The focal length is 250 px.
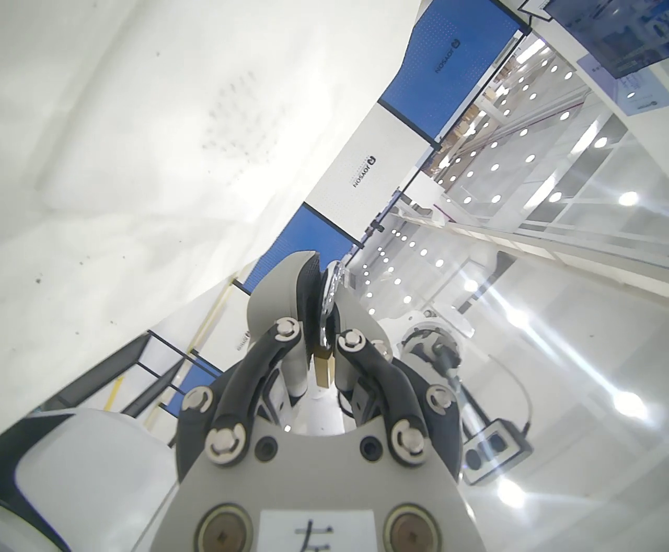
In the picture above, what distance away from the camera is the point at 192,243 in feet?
0.926

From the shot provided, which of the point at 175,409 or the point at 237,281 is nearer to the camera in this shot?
the point at 237,281

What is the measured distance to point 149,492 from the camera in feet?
1.146

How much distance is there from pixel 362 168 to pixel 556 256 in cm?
547.1

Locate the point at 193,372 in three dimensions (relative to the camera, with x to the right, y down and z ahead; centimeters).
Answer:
(-269.3, 191.9, 497.4)

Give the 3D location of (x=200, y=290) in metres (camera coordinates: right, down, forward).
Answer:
(-0.224, 0.022, 0.442)

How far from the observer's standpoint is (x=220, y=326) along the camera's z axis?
15.060 feet

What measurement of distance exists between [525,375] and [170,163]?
7993mm

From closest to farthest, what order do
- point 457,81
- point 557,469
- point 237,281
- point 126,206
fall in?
point 126,206, point 457,81, point 237,281, point 557,469

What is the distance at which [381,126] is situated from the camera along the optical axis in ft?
9.525

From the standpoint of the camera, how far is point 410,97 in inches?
108.79

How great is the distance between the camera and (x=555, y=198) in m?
5.603

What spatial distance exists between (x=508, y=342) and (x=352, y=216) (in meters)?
5.793

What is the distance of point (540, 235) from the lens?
580.9 centimetres

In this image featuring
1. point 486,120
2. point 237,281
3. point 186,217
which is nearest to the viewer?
point 186,217

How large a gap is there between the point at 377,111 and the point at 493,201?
5.701 m

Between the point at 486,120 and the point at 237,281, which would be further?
the point at 486,120

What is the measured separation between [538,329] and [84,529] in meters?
7.904

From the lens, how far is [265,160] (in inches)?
10.86

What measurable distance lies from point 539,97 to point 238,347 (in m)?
9.417

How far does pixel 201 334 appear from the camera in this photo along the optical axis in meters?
4.607

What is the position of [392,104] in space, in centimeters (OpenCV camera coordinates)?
(76.7, -201.3, 281.9)

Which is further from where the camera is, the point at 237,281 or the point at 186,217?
the point at 237,281
